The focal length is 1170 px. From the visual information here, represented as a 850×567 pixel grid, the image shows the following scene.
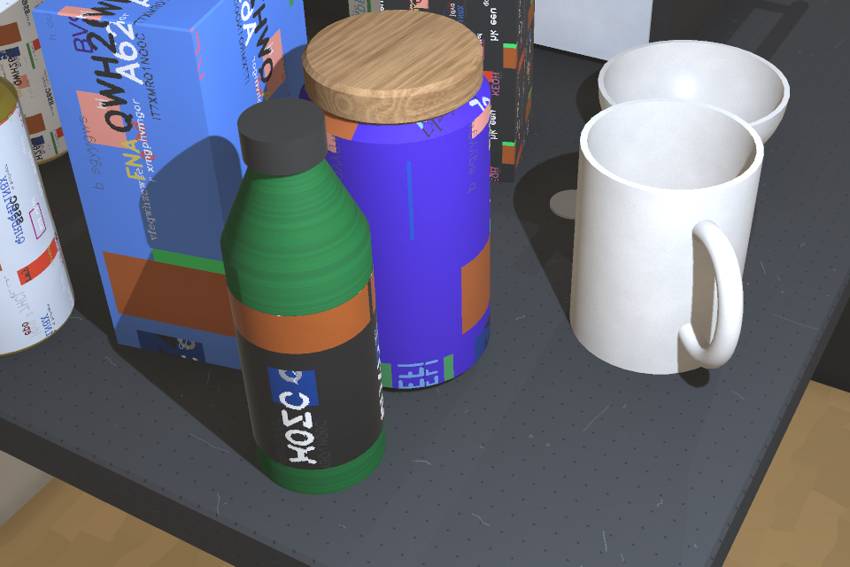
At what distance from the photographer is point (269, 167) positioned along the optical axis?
1.299 ft

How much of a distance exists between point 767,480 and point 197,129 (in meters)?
1.219

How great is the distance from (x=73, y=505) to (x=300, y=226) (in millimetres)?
1222

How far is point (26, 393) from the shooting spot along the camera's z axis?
0.532m

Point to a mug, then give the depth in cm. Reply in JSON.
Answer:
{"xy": [663, 234], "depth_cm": 48.1}

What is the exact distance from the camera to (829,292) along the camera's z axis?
57.0cm

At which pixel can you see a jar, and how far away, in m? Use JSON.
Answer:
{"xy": [413, 179], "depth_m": 0.450}

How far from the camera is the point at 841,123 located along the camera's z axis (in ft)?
2.269

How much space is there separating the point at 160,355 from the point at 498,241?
182mm

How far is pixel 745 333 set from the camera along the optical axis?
0.549 meters

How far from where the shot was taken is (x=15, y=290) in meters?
0.531

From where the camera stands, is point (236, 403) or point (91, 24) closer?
point (91, 24)

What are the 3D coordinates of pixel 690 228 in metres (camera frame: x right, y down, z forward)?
(0.108, -0.023, 0.478)

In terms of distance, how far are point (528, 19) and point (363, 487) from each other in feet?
0.939

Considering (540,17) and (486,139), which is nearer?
(486,139)

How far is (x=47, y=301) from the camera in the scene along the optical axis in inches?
21.56

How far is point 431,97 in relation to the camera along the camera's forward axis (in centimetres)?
43.4

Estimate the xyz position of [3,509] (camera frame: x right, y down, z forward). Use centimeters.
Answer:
(-53.5, 28.7, 148.5)

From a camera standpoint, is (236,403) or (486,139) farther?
(236,403)
